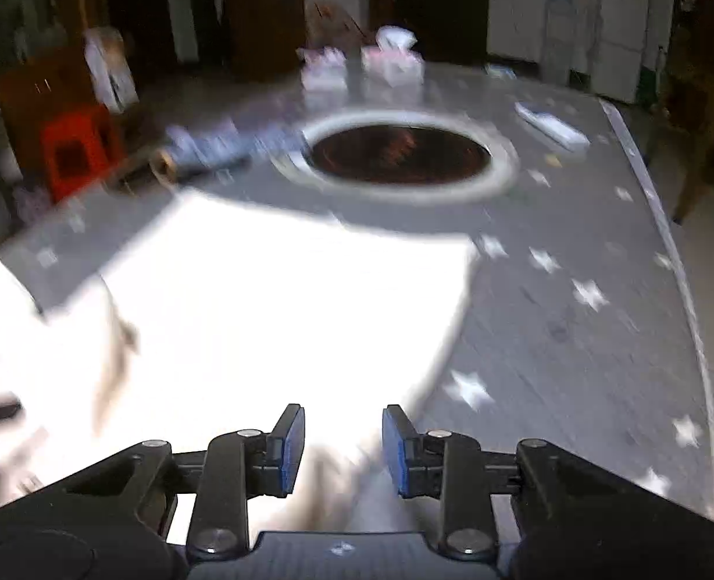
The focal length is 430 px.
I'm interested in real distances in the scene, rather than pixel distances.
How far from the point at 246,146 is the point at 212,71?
442.2cm

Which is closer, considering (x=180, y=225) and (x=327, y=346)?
(x=327, y=346)

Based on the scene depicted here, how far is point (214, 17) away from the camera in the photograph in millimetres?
3733

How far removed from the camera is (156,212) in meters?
0.426

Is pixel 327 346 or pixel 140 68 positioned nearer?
pixel 327 346

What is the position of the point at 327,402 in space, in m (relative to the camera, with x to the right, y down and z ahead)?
(-0.017, 0.063, 0.235)

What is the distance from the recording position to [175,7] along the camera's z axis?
3894 millimetres

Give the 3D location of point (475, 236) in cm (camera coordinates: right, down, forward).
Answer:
(10.6, -4.8, 37.3)

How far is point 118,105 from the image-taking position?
1.860 meters

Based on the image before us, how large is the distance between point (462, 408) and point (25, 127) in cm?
225.8

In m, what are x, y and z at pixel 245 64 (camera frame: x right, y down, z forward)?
(-1.003, -2.085, 3.500)

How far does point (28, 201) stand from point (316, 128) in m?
1.597

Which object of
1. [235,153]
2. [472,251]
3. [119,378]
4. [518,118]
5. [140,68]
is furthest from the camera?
[140,68]

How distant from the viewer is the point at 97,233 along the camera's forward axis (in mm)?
402

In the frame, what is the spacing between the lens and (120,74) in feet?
5.934

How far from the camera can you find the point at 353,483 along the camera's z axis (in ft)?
0.654

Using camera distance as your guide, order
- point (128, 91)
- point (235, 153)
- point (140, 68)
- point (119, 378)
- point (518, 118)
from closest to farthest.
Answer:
1. point (119, 378)
2. point (235, 153)
3. point (518, 118)
4. point (128, 91)
5. point (140, 68)

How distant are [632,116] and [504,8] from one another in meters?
1.815

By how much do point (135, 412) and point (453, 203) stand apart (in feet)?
1.117

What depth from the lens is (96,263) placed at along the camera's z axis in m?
0.358

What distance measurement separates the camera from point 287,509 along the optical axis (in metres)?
0.185

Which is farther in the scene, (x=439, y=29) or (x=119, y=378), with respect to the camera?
(x=439, y=29)
